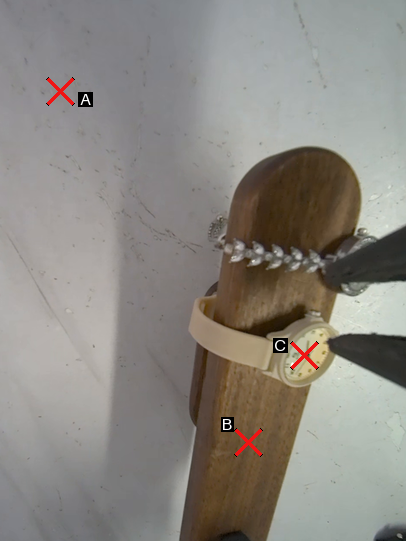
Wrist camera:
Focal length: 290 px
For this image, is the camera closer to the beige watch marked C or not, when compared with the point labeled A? yes
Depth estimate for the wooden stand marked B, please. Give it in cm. That's 14.1 centimetres.
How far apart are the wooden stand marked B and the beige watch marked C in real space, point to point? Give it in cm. My estimate is 5.7 centimetres.
